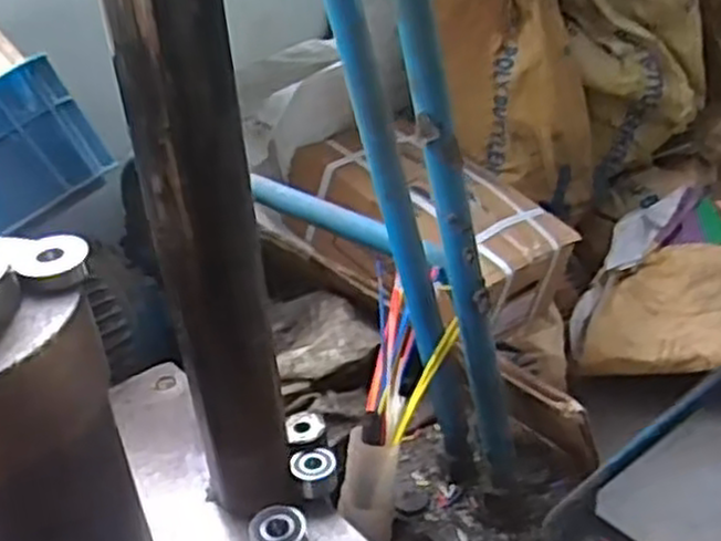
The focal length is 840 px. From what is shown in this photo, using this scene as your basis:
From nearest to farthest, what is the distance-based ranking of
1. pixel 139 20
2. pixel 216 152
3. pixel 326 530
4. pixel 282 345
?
pixel 139 20 → pixel 216 152 → pixel 326 530 → pixel 282 345

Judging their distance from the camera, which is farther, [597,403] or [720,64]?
[720,64]

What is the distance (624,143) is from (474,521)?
96.2 centimetres

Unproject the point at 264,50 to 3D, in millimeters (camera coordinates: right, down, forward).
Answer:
(-131, -300, 1168)

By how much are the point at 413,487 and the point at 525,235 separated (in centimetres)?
50.0

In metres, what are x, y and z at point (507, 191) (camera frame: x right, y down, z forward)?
(0.217, -0.114, 1.243)

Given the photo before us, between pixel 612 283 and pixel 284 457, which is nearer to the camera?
pixel 284 457

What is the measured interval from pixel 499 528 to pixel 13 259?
478mm

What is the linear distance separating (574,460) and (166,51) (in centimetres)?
55.9

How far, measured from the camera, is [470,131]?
137.1 centimetres

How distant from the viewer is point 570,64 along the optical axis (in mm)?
1332

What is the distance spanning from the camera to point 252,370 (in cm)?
57.7

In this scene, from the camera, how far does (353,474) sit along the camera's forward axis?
70.6cm

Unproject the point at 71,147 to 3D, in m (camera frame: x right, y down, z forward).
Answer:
(-0.260, -0.109, 0.759)

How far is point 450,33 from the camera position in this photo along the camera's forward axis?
1.340 metres

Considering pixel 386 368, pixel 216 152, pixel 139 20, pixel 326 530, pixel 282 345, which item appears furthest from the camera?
pixel 282 345

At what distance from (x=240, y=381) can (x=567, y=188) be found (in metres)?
0.939

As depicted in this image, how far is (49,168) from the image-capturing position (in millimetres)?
750

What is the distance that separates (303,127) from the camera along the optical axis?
1.207 metres

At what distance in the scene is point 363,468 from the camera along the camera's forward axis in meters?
0.701

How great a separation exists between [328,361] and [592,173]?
2.565 feet

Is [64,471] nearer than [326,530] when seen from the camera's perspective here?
Yes

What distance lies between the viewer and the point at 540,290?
1195 millimetres
